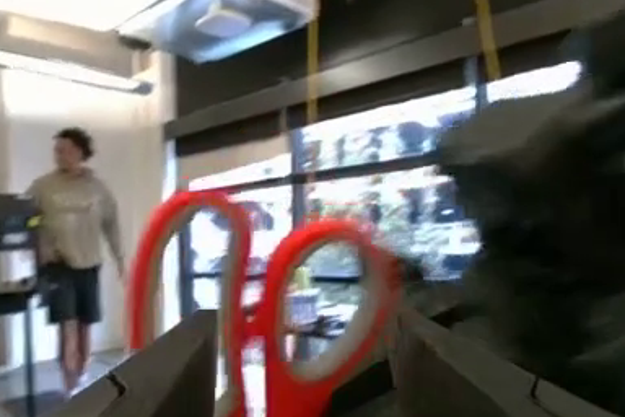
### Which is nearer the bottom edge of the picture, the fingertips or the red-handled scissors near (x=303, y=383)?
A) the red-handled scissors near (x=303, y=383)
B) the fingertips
A

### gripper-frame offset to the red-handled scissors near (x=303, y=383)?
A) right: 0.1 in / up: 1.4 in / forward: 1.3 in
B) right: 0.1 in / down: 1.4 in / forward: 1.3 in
B

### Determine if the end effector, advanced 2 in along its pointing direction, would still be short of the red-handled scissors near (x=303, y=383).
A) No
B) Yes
A

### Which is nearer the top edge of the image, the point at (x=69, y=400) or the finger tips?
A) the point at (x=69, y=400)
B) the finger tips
B

